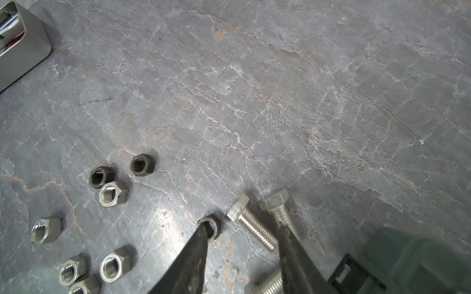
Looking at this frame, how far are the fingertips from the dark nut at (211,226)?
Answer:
3.0 in
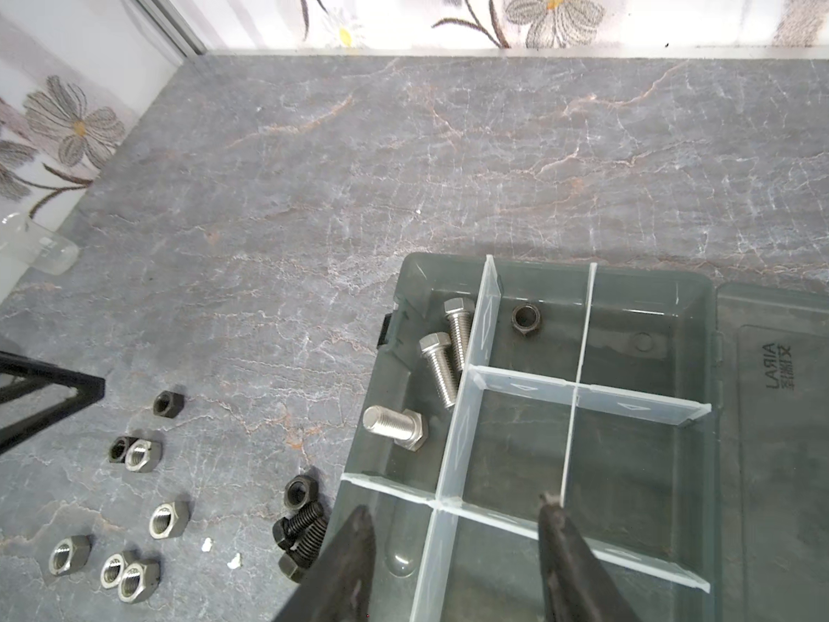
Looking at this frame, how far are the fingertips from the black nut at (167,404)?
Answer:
14.1 in
